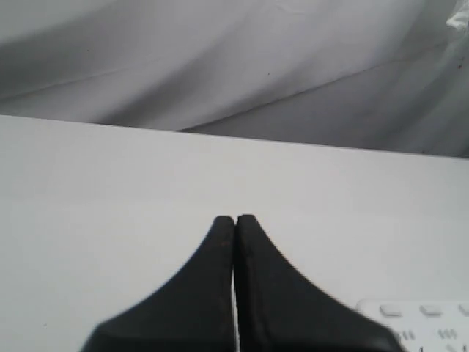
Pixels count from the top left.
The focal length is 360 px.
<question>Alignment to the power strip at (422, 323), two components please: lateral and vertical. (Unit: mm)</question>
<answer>right: 161, down: 169</answer>
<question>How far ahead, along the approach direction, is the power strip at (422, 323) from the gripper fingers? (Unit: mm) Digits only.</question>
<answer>143</answer>
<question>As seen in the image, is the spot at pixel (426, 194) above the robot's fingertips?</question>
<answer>yes</answer>
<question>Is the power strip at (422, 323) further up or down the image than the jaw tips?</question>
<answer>down</answer>
